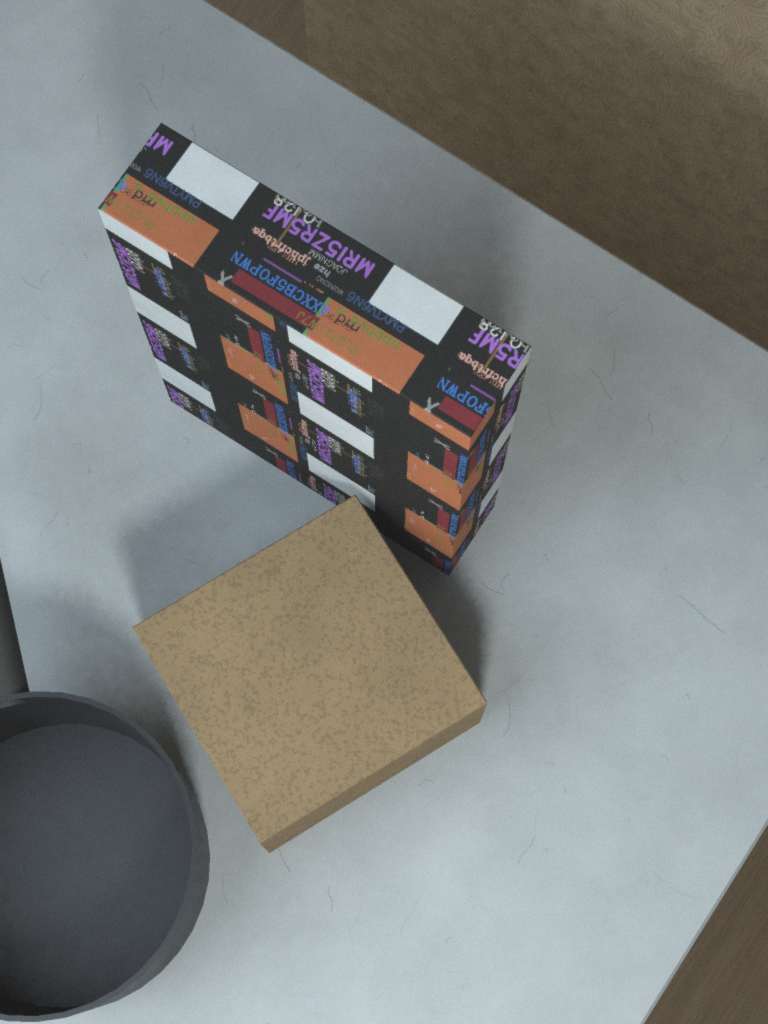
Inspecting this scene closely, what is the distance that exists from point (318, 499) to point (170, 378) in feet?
0.38

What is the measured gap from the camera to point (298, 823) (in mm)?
975

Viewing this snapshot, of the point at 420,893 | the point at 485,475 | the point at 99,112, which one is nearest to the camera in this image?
the point at 485,475

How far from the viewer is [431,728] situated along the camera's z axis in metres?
0.97

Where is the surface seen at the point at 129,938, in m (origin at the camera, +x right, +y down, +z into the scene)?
(-0.144, 0.241, 1.019)

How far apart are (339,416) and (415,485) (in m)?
0.06

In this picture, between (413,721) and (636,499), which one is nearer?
(413,721)

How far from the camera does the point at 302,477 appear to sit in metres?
1.07

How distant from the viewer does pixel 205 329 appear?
0.90m

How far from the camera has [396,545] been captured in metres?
1.08

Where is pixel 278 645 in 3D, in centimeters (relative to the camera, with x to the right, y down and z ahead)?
(-5.7, 7.2, 97.9)

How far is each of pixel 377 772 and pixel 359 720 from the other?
0.03 m

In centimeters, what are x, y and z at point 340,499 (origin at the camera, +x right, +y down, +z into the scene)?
(-2.6, -0.7, 106.3)

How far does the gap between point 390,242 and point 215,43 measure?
0.18 m

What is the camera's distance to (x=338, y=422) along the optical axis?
90.7 cm

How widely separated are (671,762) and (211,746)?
0.27 m

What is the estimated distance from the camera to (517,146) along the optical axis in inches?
70.53

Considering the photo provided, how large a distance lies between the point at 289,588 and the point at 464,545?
0.397ft

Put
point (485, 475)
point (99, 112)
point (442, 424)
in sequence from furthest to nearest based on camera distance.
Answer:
1. point (99, 112)
2. point (485, 475)
3. point (442, 424)

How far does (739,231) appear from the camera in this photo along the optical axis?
1.66m

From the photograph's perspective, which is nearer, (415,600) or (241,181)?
(241,181)

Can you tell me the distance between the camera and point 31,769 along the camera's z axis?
3.419 ft
